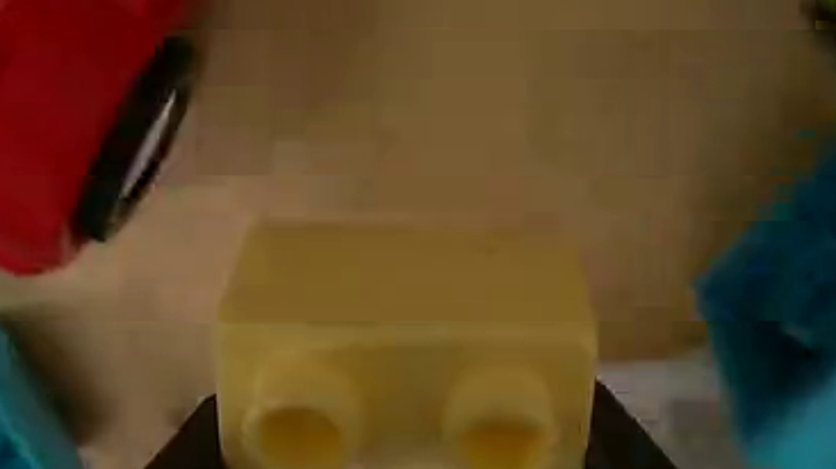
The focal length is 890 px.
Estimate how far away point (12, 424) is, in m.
0.126
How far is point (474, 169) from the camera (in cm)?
12.1
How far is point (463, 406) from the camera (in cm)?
7.6
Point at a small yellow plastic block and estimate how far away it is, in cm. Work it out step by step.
Position in the image: (406, 369)
Edge pixels: (222, 434), (587, 439)
Size in pixels = sqrt((587 - 222)^2 + (439 - 434)^2) = 365 px
Real size ≈ 3.3 cm
Distance from the camera = focal length * real size / size in pixels = 890 * 3.3 / 365 = 8.0 cm
